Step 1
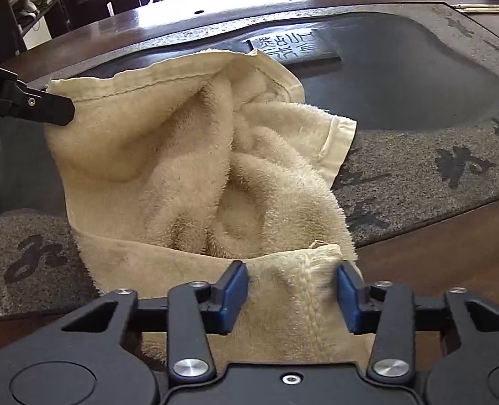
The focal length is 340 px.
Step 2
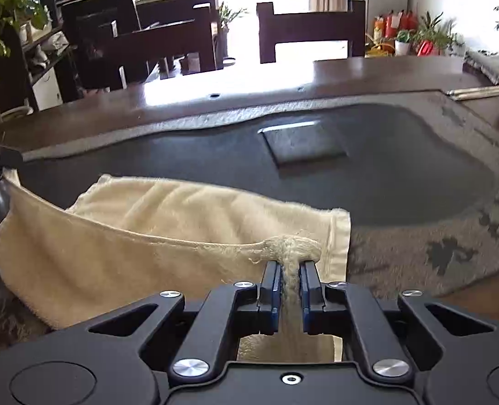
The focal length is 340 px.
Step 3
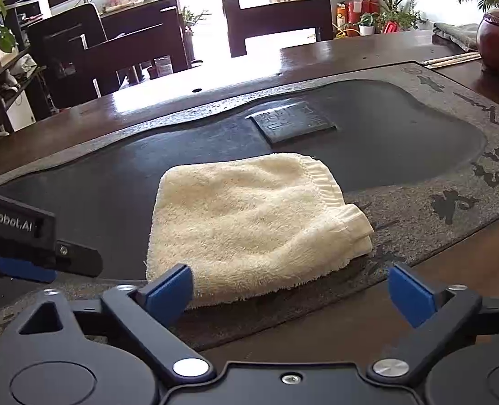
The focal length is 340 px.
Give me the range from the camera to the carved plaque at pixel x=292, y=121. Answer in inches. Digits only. 17.3
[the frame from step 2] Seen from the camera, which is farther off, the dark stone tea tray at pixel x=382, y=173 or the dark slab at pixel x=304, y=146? dark slab
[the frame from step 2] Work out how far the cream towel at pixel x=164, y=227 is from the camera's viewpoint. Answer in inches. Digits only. 12.8
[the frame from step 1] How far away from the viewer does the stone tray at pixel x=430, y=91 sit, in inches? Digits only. 11.2
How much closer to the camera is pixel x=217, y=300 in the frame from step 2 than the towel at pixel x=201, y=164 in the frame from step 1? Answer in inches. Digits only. 4.7
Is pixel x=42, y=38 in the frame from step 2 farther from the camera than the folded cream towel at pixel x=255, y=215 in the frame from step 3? yep
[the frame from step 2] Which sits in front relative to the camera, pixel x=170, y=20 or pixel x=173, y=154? pixel x=173, y=154
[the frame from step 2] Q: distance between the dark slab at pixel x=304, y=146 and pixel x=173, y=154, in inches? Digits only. 6.8
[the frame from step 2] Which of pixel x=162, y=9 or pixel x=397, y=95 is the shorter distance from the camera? pixel x=397, y=95
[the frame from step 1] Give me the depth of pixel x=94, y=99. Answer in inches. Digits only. 7.8
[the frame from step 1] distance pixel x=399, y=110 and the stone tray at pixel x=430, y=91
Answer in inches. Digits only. 2.1
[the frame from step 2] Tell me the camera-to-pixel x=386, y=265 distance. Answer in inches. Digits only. 10.5
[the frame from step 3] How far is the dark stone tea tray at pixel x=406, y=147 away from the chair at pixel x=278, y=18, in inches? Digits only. 35.5
